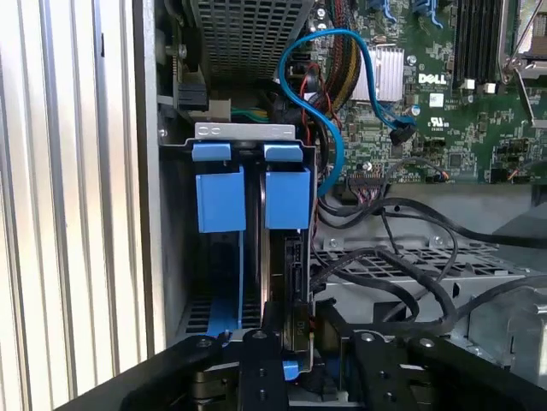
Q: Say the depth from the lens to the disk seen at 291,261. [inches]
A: About 6.4 inches.
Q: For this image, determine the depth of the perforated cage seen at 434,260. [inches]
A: About 10.8 inches.
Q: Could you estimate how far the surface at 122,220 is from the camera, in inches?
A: About 11.5 inches.
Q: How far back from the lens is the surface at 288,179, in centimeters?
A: About 15.3 centimeters.
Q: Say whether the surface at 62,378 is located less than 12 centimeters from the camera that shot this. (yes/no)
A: No.
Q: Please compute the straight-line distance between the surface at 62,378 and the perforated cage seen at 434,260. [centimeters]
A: About 33.8 centimeters.
